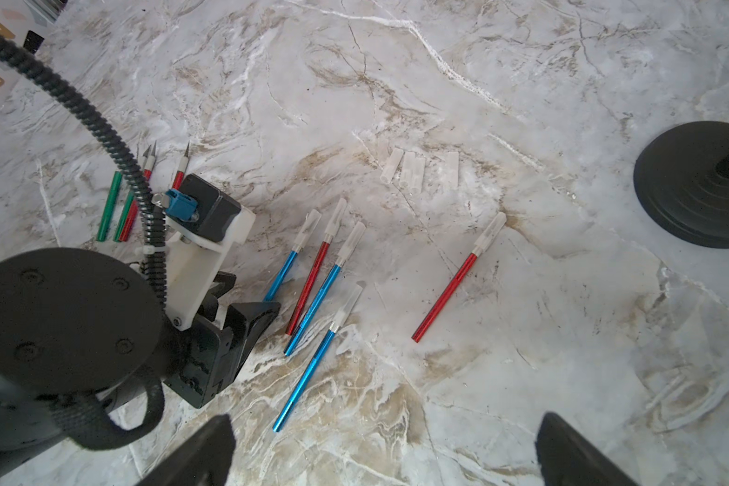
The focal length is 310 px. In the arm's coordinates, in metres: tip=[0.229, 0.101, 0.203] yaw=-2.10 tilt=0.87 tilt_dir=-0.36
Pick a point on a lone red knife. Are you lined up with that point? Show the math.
Lone red knife: pixel (453, 281)
Spot straight below the gripper: (431, 408)
Error right in the picture ≈ 0.027 m
Error up in the picture ≈ 0.101 m
Picture right, in the arm's axes = (cos(yaw), sin(yaw)) = (cos(-2.10), sin(-2.10)) = (-0.505, -0.863)
Picture up, in the arm's axes = (-sin(yaw), cos(yaw)) = (0.863, -0.505)
Move = error right × picture right + error up × picture up = 0.027 × (-0.505, -0.863) + 0.101 × (0.863, -0.505) = (0.074, -0.074) m
Goal = tip + move = (0.229, 0.101) + (0.074, -0.074) = (0.303, 0.027) m
Length of the move = √(0.074² + (-0.074)²) = 0.105 m
Lined up (within 0.02 m)? 0.105 ≥ 0.02, so no
